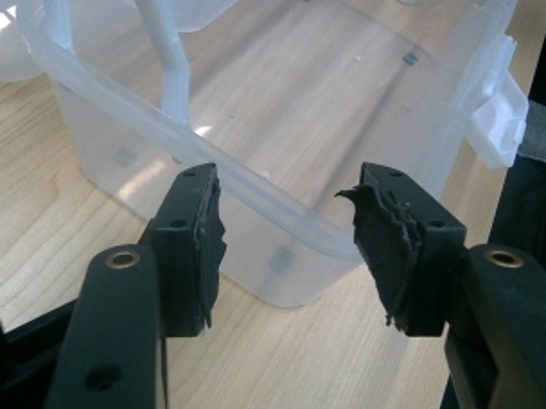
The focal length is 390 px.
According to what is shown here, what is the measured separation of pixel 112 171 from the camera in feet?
0.68

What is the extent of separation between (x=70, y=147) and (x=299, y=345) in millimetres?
183

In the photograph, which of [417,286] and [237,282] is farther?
[237,282]

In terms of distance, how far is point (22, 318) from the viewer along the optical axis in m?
0.19

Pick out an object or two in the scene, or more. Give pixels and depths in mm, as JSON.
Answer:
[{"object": "box wall", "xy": [239, 178], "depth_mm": 139}]

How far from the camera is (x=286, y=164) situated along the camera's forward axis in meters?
0.27

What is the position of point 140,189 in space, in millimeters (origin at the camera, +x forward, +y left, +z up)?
(204, 70, 8)

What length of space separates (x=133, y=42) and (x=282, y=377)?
0.26 meters

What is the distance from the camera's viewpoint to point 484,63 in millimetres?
216

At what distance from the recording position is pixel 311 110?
306mm

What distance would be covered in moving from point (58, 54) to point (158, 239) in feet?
0.37

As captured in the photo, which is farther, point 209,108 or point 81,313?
point 209,108

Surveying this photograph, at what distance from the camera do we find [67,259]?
8.15 inches

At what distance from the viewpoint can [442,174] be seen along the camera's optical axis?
17.6 cm

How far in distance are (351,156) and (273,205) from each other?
16.8cm

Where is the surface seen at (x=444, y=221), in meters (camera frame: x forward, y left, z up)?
(0.082, -0.036, -0.004)

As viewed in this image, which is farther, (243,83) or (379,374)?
(243,83)

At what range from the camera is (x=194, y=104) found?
0.28 m
